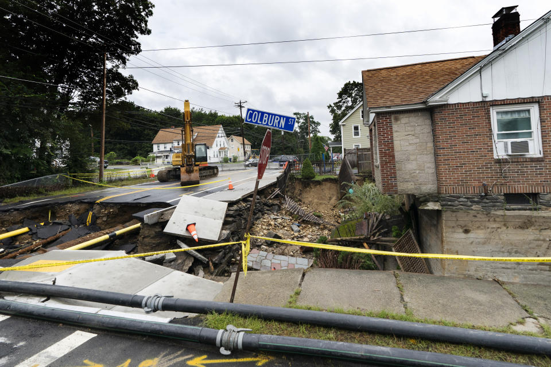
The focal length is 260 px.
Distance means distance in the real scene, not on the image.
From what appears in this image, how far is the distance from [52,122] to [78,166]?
4.60 meters

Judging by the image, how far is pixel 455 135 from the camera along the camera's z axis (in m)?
7.37

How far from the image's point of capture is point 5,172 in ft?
57.0

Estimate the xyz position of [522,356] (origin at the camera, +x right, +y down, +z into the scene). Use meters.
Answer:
(2.45, 1.72, 2.62)

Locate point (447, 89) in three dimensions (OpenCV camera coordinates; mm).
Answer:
(4728, -2588, 7254)

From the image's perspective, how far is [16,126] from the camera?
1747cm

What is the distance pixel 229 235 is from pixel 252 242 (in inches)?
60.5

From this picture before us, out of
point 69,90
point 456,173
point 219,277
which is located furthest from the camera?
point 69,90

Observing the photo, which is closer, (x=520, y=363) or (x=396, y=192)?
(x=520, y=363)

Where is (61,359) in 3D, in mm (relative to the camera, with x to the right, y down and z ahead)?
(-2214, 1822, 2740)

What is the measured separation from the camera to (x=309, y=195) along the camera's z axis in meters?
19.8

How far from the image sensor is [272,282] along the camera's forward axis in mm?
4633

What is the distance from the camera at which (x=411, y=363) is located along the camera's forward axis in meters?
2.37

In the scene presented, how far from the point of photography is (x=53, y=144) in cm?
2027

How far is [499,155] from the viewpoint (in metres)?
7.10

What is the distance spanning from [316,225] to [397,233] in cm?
556

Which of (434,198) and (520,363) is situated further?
(434,198)

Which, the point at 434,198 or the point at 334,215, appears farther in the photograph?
the point at 334,215

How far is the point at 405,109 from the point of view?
7.80 m

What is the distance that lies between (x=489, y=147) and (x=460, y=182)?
3.83 feet

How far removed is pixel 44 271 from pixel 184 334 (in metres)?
4.22

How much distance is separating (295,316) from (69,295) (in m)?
3.13

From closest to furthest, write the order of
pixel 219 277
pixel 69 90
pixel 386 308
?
pixel 386 308
pixel 219 277
pixel 69 90
